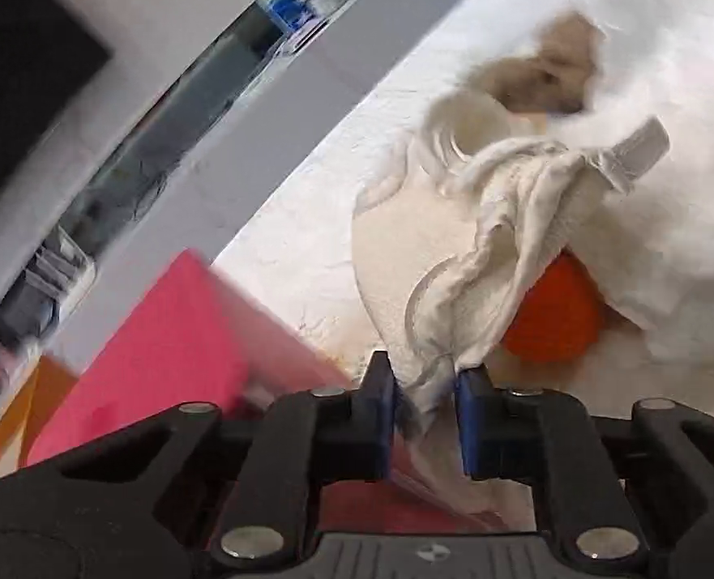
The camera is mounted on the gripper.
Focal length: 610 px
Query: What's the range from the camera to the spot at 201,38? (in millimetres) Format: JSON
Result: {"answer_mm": 1709}
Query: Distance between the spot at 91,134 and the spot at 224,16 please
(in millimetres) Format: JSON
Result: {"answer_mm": 544}
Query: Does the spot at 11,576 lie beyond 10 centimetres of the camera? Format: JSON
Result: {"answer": false}
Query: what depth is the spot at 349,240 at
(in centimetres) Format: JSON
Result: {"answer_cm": 42.0}
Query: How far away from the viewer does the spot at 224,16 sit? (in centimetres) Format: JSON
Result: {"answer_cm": 170.8}
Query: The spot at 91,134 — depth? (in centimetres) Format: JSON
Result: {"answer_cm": 169.6}
